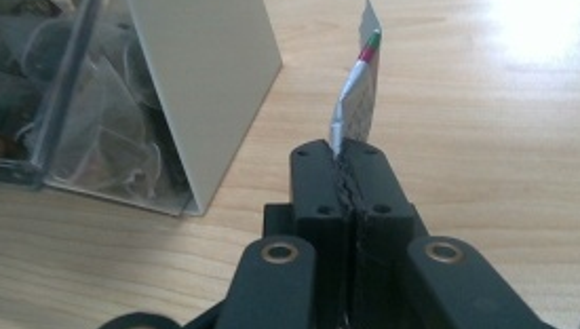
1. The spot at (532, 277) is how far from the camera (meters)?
About 0.171 m from the camera.
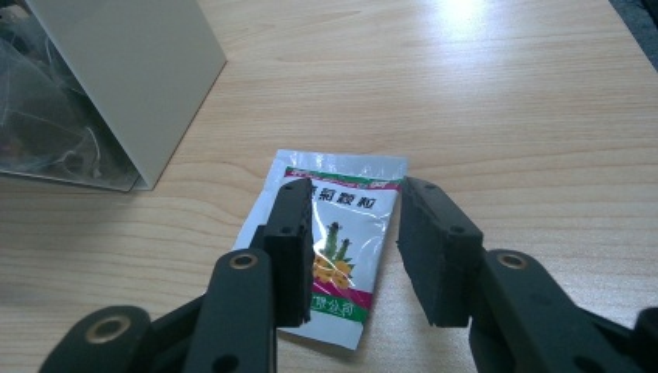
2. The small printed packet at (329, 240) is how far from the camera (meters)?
About 0.139 m from the camera.
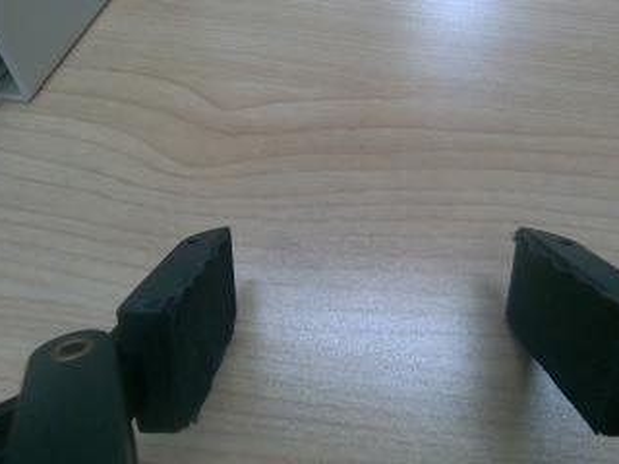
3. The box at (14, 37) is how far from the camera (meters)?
About 0.141 m from the camera.
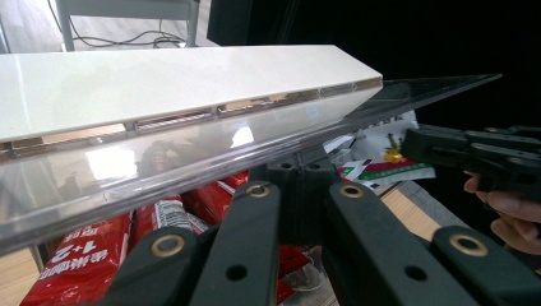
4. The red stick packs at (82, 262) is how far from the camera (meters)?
About 0.086 m from the camera.
